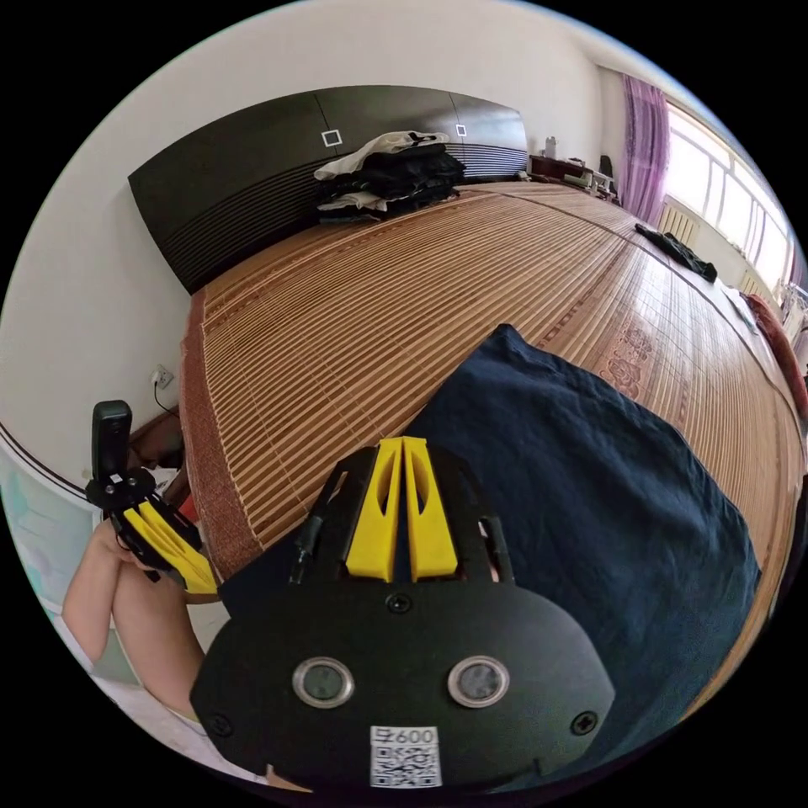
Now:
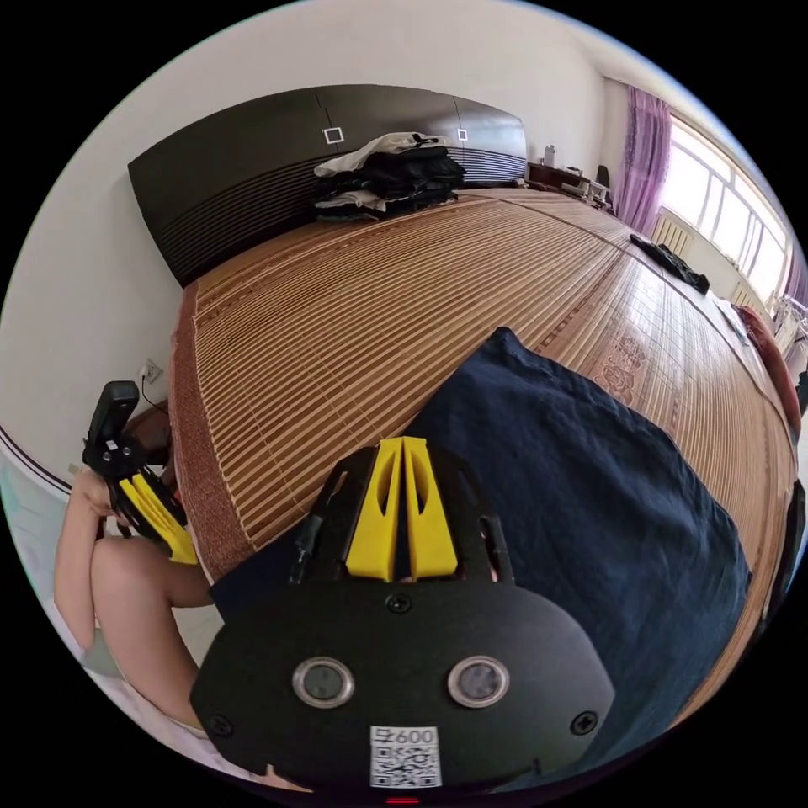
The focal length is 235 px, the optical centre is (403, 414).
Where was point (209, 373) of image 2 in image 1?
[217, 378]
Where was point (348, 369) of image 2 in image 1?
[351, 371]
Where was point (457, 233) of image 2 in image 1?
[458, 230]
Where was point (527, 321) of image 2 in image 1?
[529, 315]
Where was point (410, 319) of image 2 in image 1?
[411, 318]
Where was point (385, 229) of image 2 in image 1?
[387, 229]
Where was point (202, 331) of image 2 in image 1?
[210, 337]
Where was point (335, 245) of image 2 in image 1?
[338, 247]
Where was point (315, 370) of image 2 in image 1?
[318, 372]
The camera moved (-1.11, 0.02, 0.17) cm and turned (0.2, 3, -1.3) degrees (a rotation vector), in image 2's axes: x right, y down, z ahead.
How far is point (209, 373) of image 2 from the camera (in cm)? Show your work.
In image 1: (217, 378)
Lens distortion: too large to triangulate
Depth ≈ 28.2 cm
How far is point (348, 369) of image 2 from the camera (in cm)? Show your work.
In image 1: (351, 371)
Lens distortion: small
Without the rotation = (351, 371) rotated by (-0.2, -3, 1.3) degrees = (339, 370)
Parallax in x = 339 - 348 = -9 px, too small to triangulate
Depth ≈ 26.5 cm
